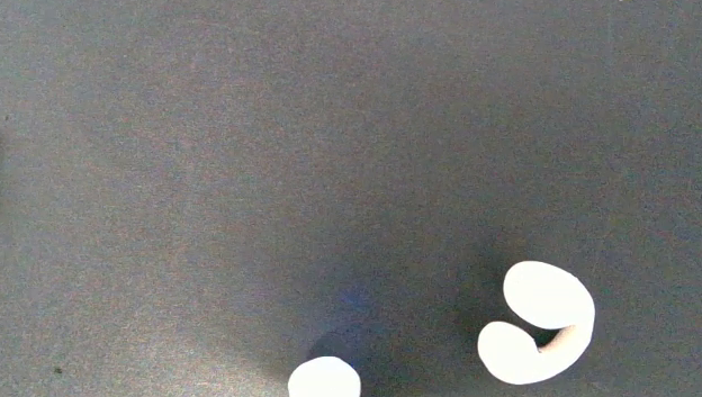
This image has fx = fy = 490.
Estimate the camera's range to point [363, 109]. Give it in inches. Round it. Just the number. 5
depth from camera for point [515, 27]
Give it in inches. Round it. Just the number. 5
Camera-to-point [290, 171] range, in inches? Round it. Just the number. 5
